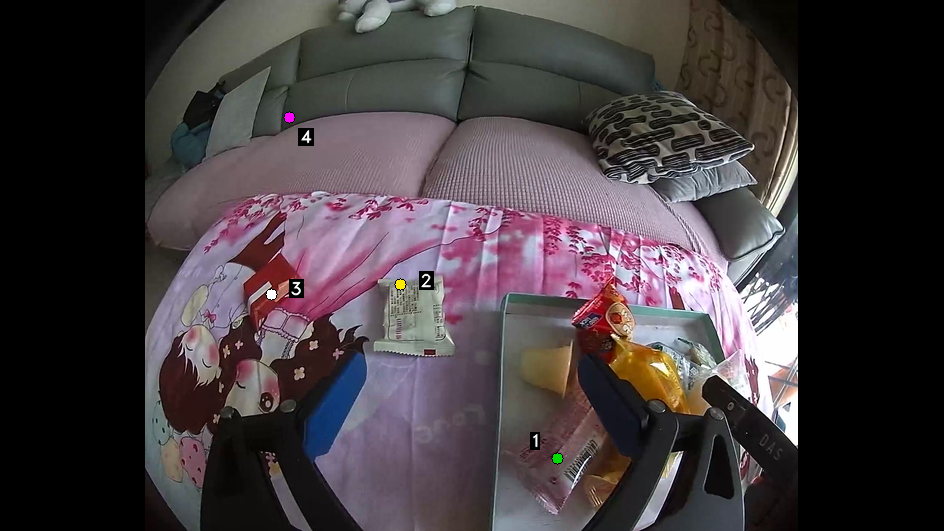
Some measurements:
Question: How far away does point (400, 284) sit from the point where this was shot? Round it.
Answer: 23 cm

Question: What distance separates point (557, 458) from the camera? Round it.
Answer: 12 cm

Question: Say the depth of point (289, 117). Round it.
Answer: 68 cm

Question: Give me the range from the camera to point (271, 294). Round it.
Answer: 19 cm

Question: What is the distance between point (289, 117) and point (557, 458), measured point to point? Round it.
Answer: 127 cm

